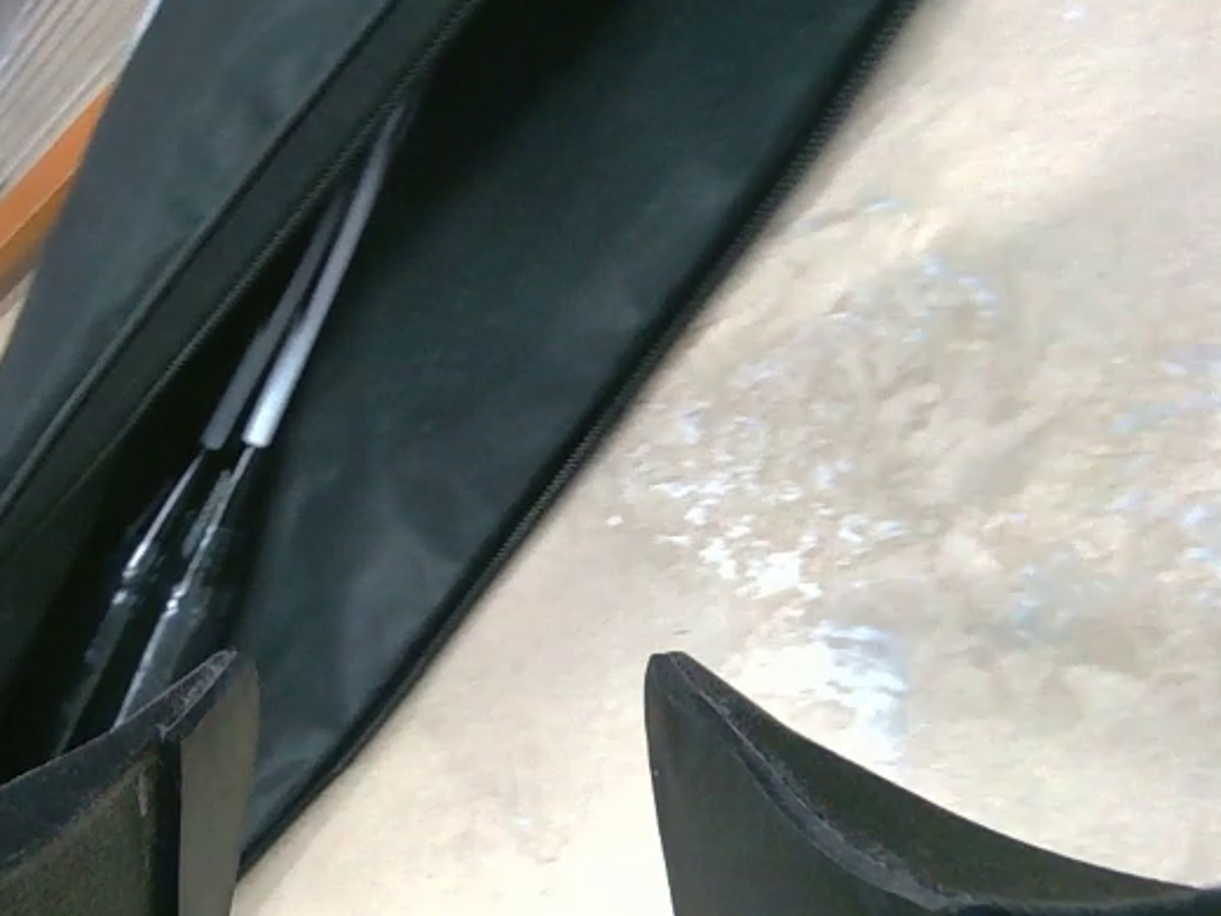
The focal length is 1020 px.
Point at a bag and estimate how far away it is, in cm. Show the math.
Position in the image: (626, 111)
Edge pixels: (82, 169), (540, 514)
Size in pixels = √((540 − 82)² + (514 − 169)²) = 573 px
Real size ≈ 12.9 cm
Depth = focal length × real size ÷ size in pixels = 1020 × 12.9 ÷ 573 = 23.0 cm
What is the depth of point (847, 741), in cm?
20.4
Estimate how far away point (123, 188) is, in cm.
21.1
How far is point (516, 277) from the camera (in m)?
0.252
